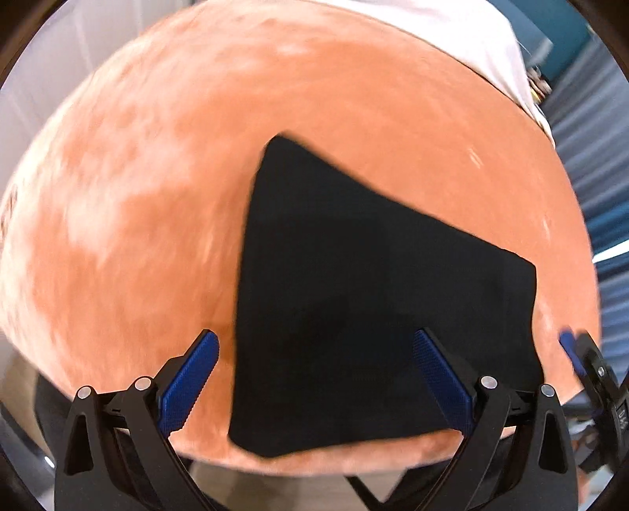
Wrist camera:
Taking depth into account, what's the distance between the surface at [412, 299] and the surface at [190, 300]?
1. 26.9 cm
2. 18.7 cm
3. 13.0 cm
2
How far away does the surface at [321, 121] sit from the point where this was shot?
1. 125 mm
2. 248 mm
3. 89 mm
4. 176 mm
2
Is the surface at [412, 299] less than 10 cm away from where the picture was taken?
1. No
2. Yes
1
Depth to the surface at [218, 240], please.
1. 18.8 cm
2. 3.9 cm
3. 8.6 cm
1
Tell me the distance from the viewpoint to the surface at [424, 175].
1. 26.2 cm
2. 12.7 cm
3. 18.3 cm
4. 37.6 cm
1
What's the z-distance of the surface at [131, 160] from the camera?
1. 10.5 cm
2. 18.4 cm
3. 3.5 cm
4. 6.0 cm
2
